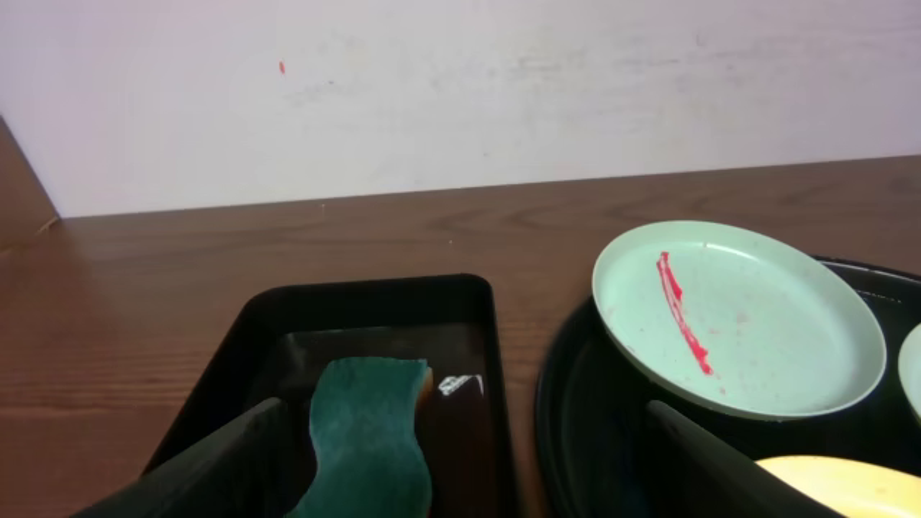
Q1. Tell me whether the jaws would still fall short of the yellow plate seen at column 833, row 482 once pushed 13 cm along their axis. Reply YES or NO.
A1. NO

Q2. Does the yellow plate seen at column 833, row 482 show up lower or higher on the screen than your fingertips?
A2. lower

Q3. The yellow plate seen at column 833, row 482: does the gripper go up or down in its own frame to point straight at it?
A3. down

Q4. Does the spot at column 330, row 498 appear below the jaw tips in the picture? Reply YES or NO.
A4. YES

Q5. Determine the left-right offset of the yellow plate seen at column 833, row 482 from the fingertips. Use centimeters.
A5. right 18.4 cm

